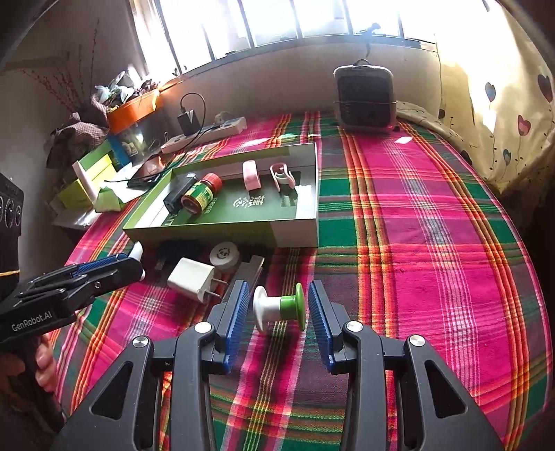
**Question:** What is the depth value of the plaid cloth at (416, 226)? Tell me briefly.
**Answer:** I'd say 17.8 centimeters.

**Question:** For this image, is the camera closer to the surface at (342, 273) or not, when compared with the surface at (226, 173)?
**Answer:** yes

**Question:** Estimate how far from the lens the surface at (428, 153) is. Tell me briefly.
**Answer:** Depth: 26.9 centimeters.

